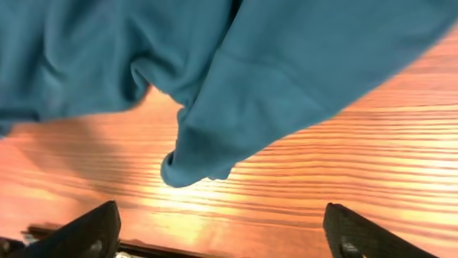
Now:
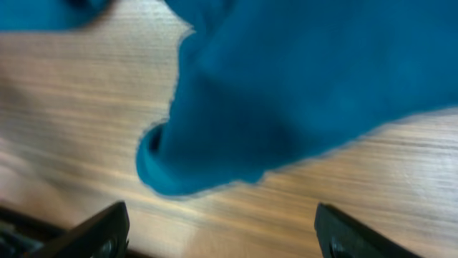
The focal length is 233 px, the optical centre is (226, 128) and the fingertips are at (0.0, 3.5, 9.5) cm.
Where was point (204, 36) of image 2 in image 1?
[188, 109]
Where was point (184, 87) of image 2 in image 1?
[182, 134]
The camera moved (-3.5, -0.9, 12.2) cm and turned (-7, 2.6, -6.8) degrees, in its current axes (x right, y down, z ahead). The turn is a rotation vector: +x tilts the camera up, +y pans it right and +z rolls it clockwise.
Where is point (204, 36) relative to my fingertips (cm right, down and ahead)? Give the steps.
Match in image 1: (188, 109)
Lens distortion: small
Corrected for the turn = (188, 109) rotated by (7, -2.6, 6.8) degrees = (181, 75)
Parallax in y = 75 − 36 = 39 px
Pixels from centre = 75 − 128 = -53 px
Depth = (focal length × move down − pixels from centre × move ahead) ÷ parallax = (233 × (-0.9) − (-53) × 12.2) ÷ 39 = (-209.7 − (-646.6)) ÷ 39 = 436.9 ÷ 39 = 11.2 cm
Right of the camera = (x − centre x) × depth ÷ focal length = (204 − 226) × 11.2 ÷ 233 = -1.1 cm
Down from the camera = (y − centre y) × depth ÷ focal length = (36 − 128) × 11.2 ÷ 233 = -4.4 cm
Offset = (right, down, depth) − fingertips = (-1.1, -4.4, 11.2) − (0.0, 3.5, 9.5) = (-1.1, -7.9, 1.7) cm
Would closing now pinch that exact spot? no
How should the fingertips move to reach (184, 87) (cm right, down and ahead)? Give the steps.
Match in image 1: (182, 134)
Lens distortion: small, but there's too little parallax to triangulate reliably
Estimated depth ≈ 11.5 cm
Right of the camera = (x − centre x) × depth ÷ focal length = (184 − 226) × 11.5 ÷ 233 = -2.1 cm
Down from the camera = (y − centre y) × depth ÷ focal length = (87 − 128) × 11.5 ÷ 233 = -2.0 cm
Offset = (right, down, depth) − fingertips = (-2.1, -2.0, 11.5) − (0.0, 3.5, 9.5) = (-2.1, -5.5, 2.0) cm
Would closing now pinch that exact spot? no
